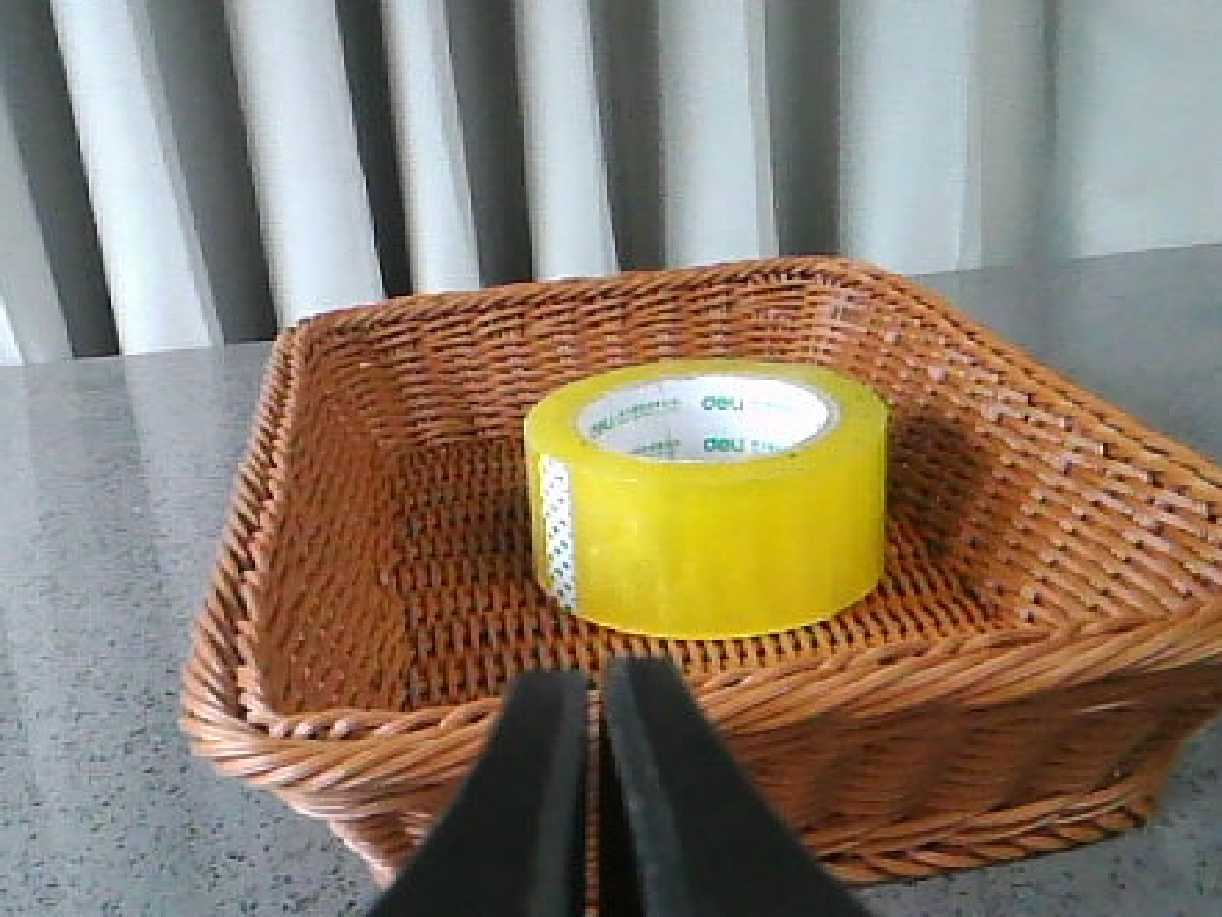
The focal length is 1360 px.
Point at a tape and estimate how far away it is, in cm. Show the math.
Location: (705, 488)
Edge pixels: (530, 500), (882, 500)
Size in pixels = 882 - 530 = 352 px
True size ≈ 10.1 cm
Distance from the camera = focal length × true size / size in pixels = 1360 × 10.1 / 352 = 39.0 cm
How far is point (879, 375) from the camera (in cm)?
50.3
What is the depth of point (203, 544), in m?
0.49
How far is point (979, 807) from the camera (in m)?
0.29
